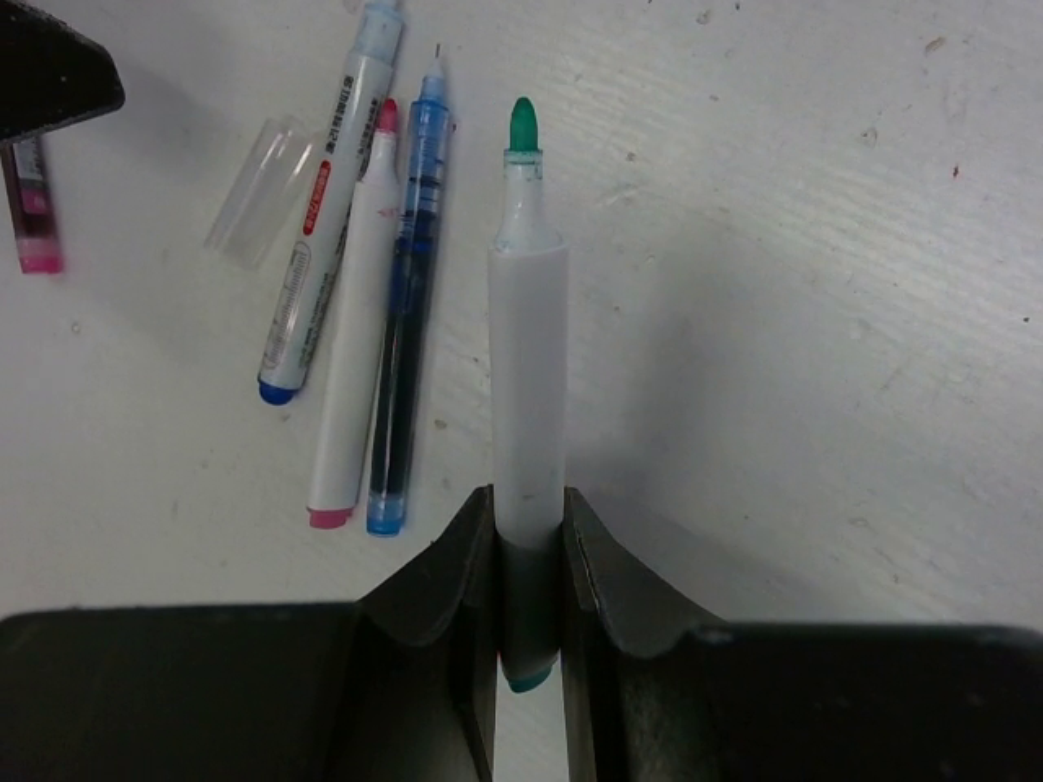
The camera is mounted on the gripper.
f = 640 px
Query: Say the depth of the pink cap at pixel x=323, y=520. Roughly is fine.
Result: Somewhere near 7 inches.
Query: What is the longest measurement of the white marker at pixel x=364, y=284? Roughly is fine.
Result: close to 4 inches
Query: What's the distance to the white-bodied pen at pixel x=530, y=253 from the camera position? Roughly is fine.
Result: The white-bodied pen at pixel x=530, y=253 sits about 4 inches away.
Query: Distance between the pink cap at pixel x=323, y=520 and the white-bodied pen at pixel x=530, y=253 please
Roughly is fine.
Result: Approximately 5 inches.
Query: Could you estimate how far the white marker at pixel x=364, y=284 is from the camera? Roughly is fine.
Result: 6 inches from the camera.
